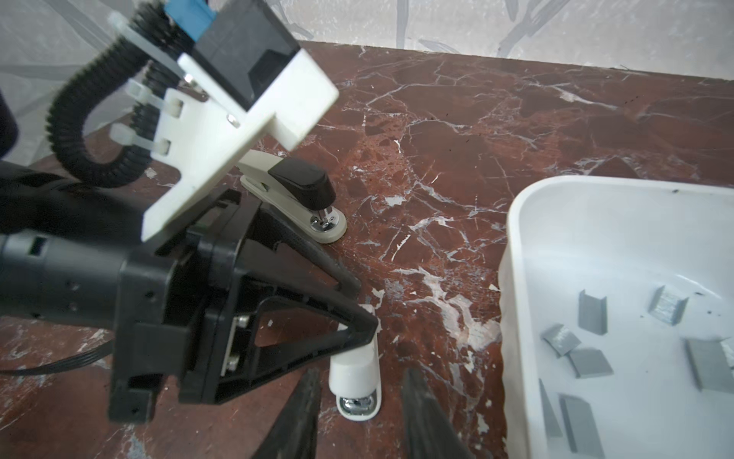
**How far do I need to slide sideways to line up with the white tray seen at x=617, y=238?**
It comes to 18.5cm to the right.

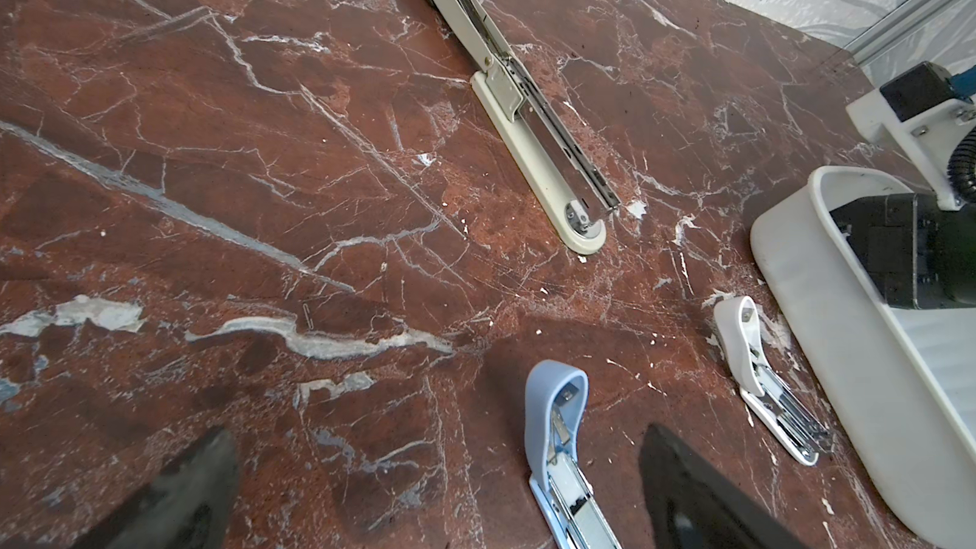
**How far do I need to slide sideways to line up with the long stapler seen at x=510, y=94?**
It comes to 5.7cm to the right.

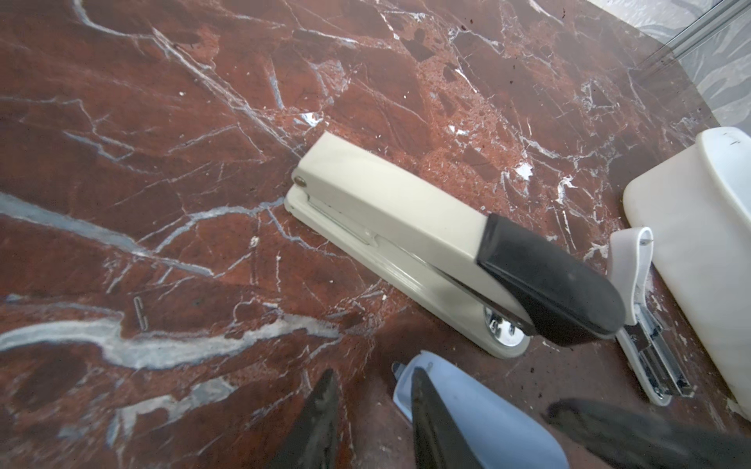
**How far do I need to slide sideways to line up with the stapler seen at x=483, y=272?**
It comes to 4.4cm to the right.

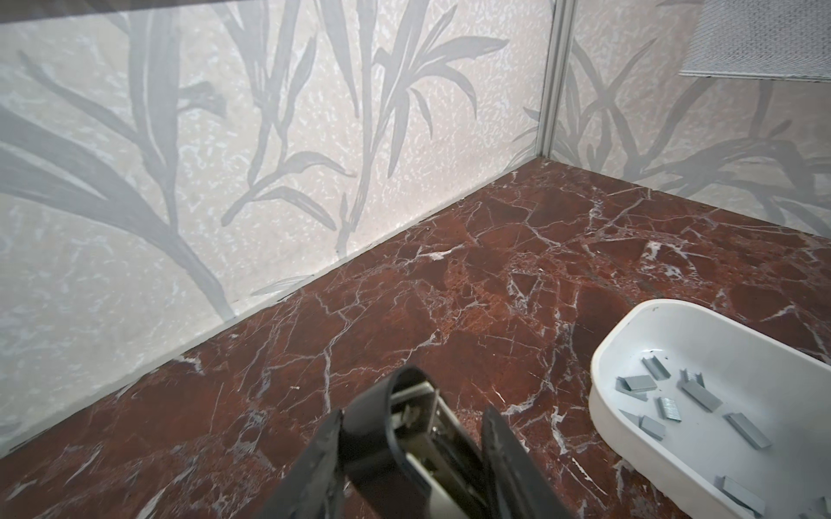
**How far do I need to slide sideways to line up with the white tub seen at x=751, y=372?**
It comes to 32.5cm to the right.

